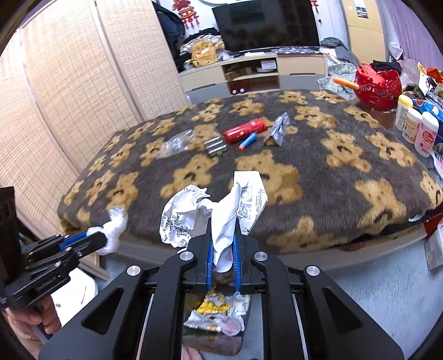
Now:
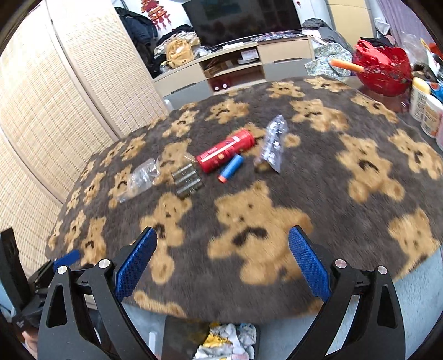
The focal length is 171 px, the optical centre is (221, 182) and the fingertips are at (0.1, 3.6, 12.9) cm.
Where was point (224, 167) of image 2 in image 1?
[243, 141]
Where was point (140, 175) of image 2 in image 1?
[175, 143]
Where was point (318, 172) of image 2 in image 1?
[306, 149]
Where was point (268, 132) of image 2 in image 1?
[276, 123]
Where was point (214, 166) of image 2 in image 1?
[236, 139]
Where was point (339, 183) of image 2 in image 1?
[321, 156]
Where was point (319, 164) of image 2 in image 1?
[308, 145]
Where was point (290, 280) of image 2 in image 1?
[284, 203]
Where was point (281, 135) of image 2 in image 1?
[284, 125]
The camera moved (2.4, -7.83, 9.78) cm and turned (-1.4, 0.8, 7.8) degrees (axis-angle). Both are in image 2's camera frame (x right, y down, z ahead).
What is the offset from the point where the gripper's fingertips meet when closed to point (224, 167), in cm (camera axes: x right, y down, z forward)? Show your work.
Match in image 1: (243, 141)
Lens distortion: small
With the camera's turn undone = (243, 141) rotated by (1.4, -0.8, -7.8) degrees = (235, 134)
Disparity in y = 134 - 167 = -33 px
Pixels from centre = 134 - 182 = -48 px
Depth = (focal length * move down - pixels from centre * move ahead) / disparity = (171 * (-7.83) - (-48) * 9.78) / (-33) = (-1338.93 - (-469.44)) / (-33) = -869.49 / (-33) = 26.3 cm
Right of the camera = (x - centre x) * depth / focal length = (224 - 221) * 26.3 / 171 = 0.5 cm
Down from the camera = (y - centre y) * depth / focal length = (167 - 182) * 26.3 / 171 = -2.3 cm
From the fingertips = (right, down, depth) - fingertips = (0.5, -2.3, 26.3) - (0.1, 3.6, 12.9) = (0.4, -5.9, 13.4) cm
Would the fingertips close on that exact spot? no
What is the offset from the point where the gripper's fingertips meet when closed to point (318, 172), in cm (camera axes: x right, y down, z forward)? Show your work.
Match in image 1: (306, 149)
Lens distortion: too large to triangulate
Estimated depth: about 19.1 cm
Right of the camera: about 12.3 cm
Down from the camera: about -1.2 cm
From the fingertips = (right, down, depth) - fingertips = (12.3, -1.2, 19.1) - (0.1, 3.6, 12.9) = (12.2, -4.8, 6.2) cm
Would the fingertips close on that exact spot? no
